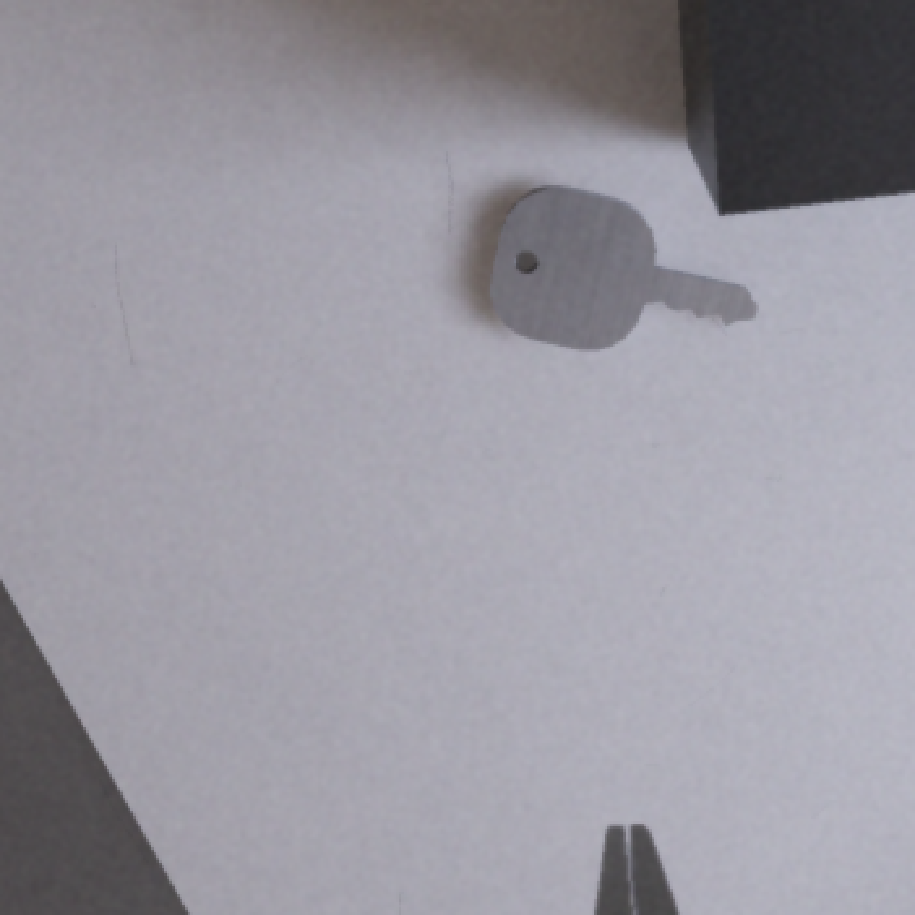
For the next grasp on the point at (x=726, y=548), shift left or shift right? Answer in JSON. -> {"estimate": "right"}
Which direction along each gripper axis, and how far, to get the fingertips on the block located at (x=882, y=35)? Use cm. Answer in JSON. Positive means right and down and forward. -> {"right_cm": 3.3, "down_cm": -7.9, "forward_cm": 5.6}
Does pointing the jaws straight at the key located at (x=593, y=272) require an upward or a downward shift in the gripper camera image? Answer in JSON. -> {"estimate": "up"}
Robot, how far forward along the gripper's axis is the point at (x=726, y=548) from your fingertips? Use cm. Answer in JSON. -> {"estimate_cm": 10.4}
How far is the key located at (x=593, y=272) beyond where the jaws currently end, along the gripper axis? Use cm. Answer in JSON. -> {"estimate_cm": 10.1}
